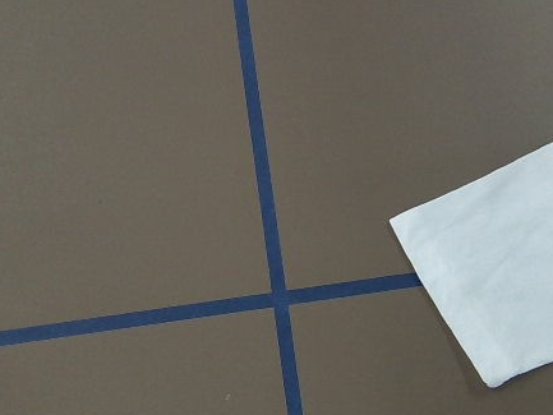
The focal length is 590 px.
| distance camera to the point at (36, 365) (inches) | 15.9 |
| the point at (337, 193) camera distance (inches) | 16.4 |
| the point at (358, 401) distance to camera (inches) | 15.2 |
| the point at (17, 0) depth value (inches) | 18.1 |
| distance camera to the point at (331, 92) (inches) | 17.0 |
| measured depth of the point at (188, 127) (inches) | 17.0 |
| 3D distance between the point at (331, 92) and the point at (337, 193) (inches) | 2.9 |
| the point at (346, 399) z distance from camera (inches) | 15.3 |
